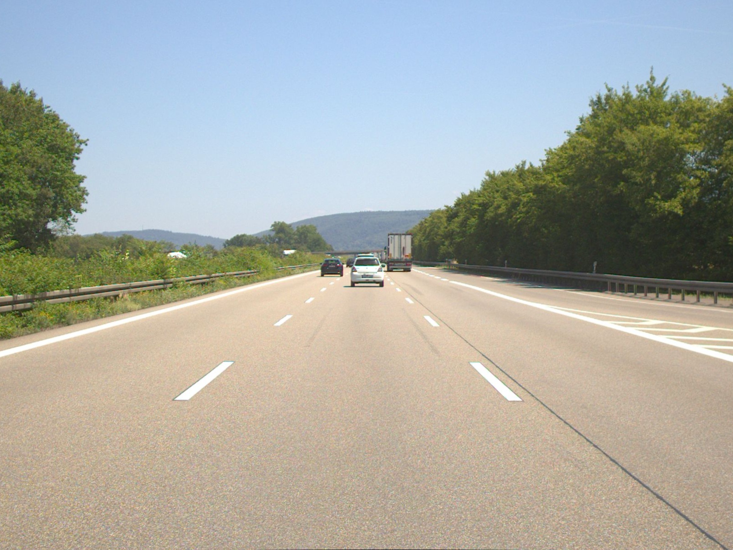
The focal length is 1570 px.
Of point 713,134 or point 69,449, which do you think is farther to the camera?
point 713,134

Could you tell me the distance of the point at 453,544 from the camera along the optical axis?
330 inches

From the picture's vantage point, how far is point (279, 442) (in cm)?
1292

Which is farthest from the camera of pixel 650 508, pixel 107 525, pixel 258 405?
pixel 258 405

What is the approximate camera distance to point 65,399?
16480mm

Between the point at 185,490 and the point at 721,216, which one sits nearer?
the point at 185,490

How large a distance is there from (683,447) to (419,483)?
288 cm

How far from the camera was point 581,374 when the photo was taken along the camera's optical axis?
66.6 ft

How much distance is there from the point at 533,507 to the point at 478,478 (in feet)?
3.89

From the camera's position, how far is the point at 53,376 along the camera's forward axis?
63.1 ft

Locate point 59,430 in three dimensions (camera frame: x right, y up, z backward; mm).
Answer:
(-2681, -1351, -13732)

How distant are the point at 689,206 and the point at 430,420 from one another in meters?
55.6

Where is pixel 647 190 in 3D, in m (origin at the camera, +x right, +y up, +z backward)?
(12.90, 3.82, -71.97)

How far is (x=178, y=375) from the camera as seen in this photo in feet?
64.0

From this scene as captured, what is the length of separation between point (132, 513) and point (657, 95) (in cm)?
7166

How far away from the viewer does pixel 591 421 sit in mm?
14490

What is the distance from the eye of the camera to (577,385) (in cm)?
1850

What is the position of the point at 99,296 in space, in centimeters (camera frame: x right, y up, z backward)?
(-676, -54, -3971)

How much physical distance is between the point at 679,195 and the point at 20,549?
208 ft

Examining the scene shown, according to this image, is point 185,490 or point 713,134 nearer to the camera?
point 185,490

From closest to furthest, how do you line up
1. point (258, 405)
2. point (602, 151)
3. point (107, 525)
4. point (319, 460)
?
point (107, 525) → point (319, 460) → point (258, 405) → point (602, 151)

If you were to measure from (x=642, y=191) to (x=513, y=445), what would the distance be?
60.8 metres

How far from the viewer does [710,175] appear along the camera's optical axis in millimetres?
68775
